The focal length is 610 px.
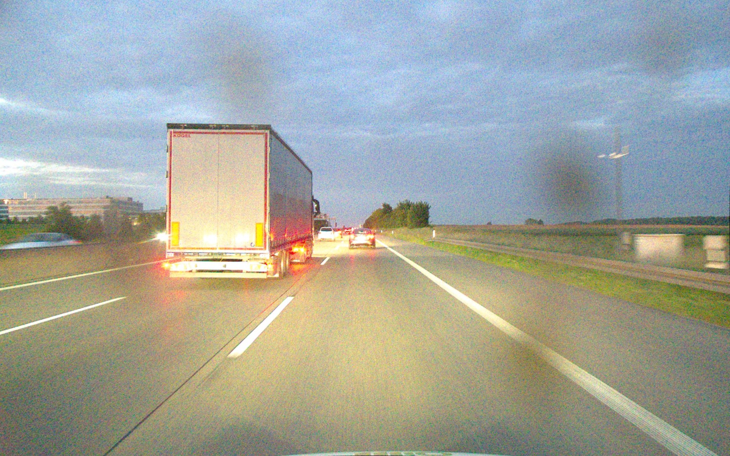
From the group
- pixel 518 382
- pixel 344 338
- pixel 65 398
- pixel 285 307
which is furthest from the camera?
pixel 285 307

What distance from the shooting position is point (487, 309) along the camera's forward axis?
465 inches

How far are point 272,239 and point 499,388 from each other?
10488 mm

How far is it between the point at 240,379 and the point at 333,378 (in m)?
0.96

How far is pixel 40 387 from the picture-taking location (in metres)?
5.92

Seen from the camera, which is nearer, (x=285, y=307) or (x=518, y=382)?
(x=518, y=382)

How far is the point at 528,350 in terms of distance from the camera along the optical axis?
25.3 feet

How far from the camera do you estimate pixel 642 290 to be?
13.5m

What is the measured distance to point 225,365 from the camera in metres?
6.96

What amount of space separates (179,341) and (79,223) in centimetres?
7278

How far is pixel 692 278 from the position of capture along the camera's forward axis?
1161 centimetres

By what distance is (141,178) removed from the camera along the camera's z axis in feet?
44.7

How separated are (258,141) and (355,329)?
19.6 feet

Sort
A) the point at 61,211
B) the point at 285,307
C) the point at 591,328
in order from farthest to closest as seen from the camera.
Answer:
the point at 61,211 > the point at 285,307 > the point at 591,328

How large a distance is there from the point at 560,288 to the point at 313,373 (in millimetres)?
10737

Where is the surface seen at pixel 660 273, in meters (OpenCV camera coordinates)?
(6.08, 0.99, 12.90)

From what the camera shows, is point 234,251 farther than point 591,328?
Yes

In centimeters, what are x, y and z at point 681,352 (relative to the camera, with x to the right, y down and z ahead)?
(397, 156, 783)

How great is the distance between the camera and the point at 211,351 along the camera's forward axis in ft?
25.2

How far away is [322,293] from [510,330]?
20.8 ft

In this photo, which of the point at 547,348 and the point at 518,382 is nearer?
the point at 518,382

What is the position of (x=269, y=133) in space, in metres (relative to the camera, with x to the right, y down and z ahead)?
(-2.47, -2.11, 14.93)

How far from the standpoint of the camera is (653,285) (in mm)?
13277
